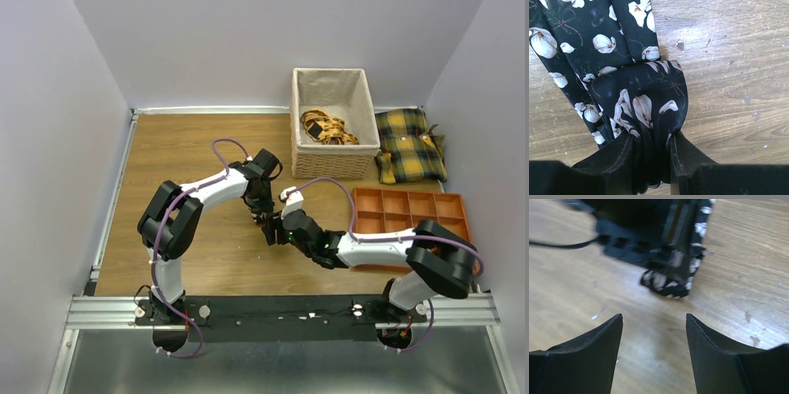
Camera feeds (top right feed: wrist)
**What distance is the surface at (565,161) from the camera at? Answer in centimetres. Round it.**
17 centimetres

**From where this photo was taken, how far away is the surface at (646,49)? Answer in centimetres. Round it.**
13 centimetres

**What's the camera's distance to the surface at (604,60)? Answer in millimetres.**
121 millimetres

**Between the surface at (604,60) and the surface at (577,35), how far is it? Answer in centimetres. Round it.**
2 centimetres

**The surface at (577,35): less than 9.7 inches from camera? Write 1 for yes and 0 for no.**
1

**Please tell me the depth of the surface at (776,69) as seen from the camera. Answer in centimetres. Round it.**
17 centimetres

